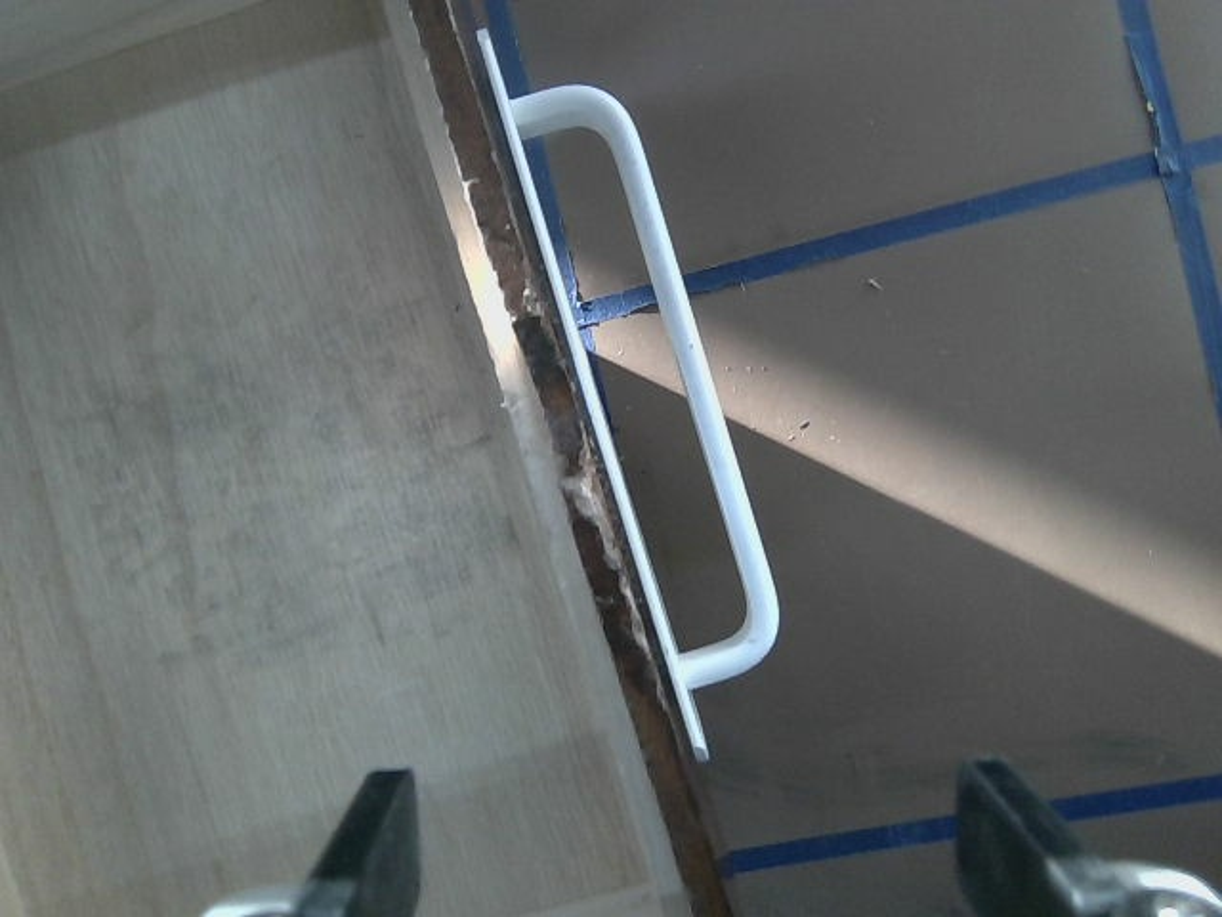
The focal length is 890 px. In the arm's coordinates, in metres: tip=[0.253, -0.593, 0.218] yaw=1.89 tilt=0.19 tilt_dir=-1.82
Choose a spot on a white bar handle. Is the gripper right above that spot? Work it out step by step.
White bar handle: at (566, 106)
Spot straight below the gripper: (709, 676)
Error right in the picture ≈ -0.032 m
Error up in the picture ≈ 0.151 m
Picture right, in the arm's axes = (cos(yaw), sin(yaw)) = (cos(1.89), sin(1.89)) = (-0.314, 0.949)
Picture up, in the arm's axes = (-sin(yaw), cos(yaw)) = (-0.949, -0.314)
Move = error right · picture right + error up · picture up = -0.032 · (-0.314, 0.949) + 0.151 · (-0.949, -0.314) = (-0.133, -0.078) m
New position = tip + move = (0.253, -0.593) + (-0.133, -0.078) = (0.120, -0.671) m
Length of the move = √((-0.133)² + (-0.078)²) = 0.154 m
Lined up (within 0.02 m)? 0.154 ≥ 0.02, so no
